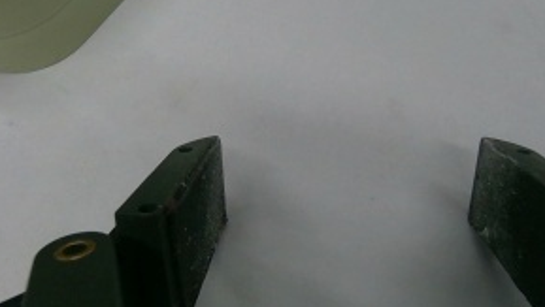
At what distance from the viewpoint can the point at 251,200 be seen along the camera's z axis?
110 millimetres

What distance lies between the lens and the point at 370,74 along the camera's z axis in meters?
0.127

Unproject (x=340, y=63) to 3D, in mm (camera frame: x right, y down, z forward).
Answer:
(22, -29, 130)

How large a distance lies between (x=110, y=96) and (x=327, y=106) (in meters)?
0.066

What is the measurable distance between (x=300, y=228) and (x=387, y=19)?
80mm

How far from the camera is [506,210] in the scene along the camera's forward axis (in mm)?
77

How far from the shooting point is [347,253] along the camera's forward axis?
10.1cm

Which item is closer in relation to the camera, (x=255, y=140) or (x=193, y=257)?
(x=193, y=257)

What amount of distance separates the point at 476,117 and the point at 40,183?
0.410 ft

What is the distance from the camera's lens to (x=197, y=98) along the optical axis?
0.127 metres

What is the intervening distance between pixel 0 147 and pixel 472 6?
15.7 cm

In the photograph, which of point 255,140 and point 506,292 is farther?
point 255,140

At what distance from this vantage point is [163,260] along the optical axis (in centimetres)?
6.5

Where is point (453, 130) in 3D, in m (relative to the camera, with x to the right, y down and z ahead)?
(0.053, -0.007, 0.115)

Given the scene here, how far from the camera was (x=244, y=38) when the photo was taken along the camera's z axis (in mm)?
138

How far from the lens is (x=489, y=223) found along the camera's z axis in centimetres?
8.4

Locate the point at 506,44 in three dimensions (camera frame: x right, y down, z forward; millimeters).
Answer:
(78, -37, 129)

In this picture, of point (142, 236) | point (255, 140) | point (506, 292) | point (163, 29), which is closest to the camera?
point (142, 236)

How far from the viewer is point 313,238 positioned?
0.340 feet

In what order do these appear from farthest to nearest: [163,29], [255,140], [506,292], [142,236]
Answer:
[163,29]
[255,140]
[506,292]
[142,236]

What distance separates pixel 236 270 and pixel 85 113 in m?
0.067

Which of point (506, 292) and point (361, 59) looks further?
point (361, 59)

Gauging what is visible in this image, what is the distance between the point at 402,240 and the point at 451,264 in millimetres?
13
